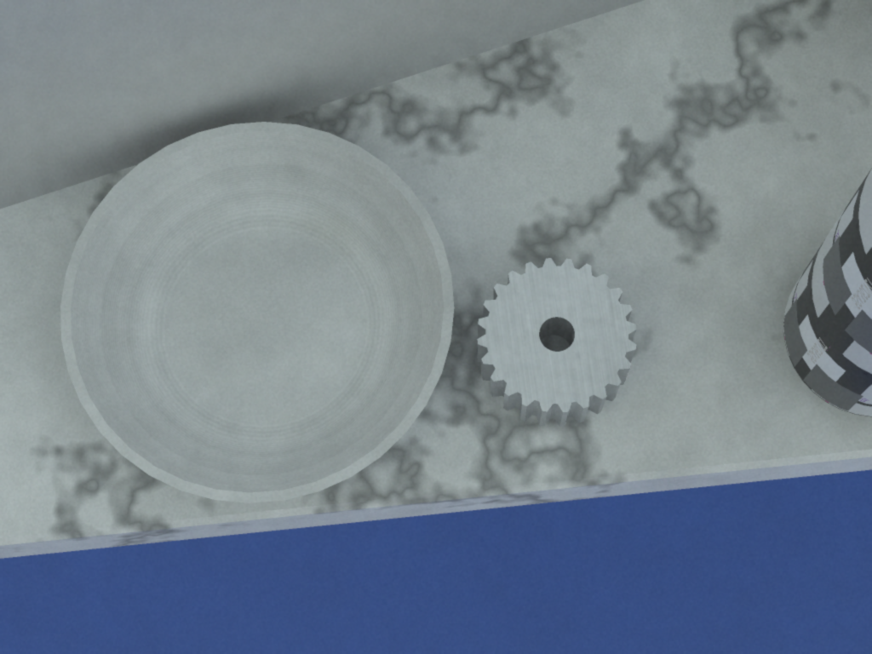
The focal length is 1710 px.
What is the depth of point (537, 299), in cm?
50.5
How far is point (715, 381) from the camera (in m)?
0.520
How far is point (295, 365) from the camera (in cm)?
52.0
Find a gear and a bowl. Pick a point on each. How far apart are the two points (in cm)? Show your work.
Gear: pixel (567, 317), depth ≈ 50.3 cm
Bowl: pixel (256, 312), depth ≈ 52.4 cm
Offset in the image plane ≈ 9.3 cm
Depth offset = 52.4 - 50.3 = 2.1 cm
Straight-line distance = sqrt(offset in the image plane^2 + depth offset^2) = sqrt(9.3^2 + 2.1^2) = 9.5 cm
